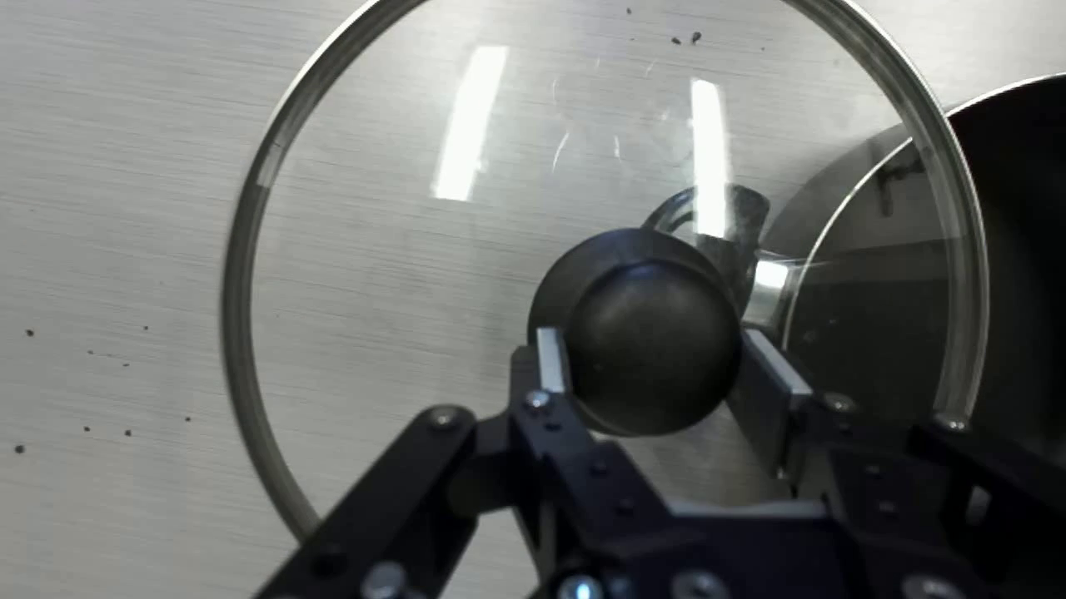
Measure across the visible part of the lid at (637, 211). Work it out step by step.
True size: about 25.0 cm
Edge pixels: (223, 290), (959, 151)
Size in the image = sqrt((959 - 223)^2 + (290 - 151)^2) = 749 px
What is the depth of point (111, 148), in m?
0.384
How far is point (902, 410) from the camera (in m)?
0.221
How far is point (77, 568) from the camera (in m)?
0.415
